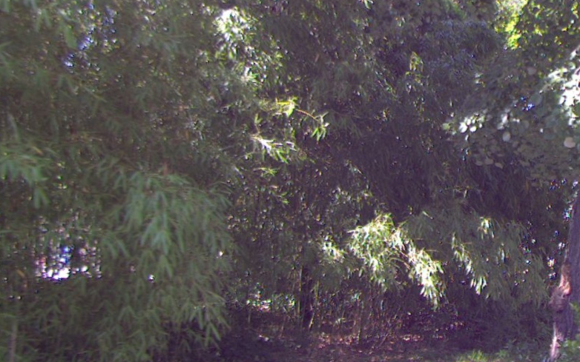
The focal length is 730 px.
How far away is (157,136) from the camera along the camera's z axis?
22.5ft

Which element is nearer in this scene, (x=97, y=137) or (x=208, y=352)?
(x=97, y=137)

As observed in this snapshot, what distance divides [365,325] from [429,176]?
2.33 metres

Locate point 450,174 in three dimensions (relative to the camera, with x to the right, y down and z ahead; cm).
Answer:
(258, -13, 1164)

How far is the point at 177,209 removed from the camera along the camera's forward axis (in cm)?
489

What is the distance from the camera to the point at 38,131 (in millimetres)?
6064

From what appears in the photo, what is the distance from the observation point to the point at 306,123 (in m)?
8.67

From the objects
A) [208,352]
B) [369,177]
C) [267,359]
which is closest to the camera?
[208,352]

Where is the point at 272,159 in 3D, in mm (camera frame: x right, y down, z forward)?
(-193, -256, 9597)

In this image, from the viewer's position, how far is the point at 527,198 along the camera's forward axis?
12143mm

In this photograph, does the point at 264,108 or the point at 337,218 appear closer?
the point at 264,108

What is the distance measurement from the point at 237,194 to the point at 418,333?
471 centimetres

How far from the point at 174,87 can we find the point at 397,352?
185 inches

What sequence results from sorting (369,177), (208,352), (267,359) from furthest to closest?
1. (369,177)
2. (267,359)
3. (208,352)

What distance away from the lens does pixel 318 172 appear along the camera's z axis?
1115 centimetres

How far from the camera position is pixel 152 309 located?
5.30 metres

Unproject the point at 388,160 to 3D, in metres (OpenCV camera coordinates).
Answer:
(1.37, -0.29, 10.20)

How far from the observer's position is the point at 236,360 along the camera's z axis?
26.8 ft

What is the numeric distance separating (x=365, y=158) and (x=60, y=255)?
15.9 feet

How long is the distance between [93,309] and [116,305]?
633 mm

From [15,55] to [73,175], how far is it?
1.11 meters

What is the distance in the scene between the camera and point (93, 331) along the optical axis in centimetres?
607
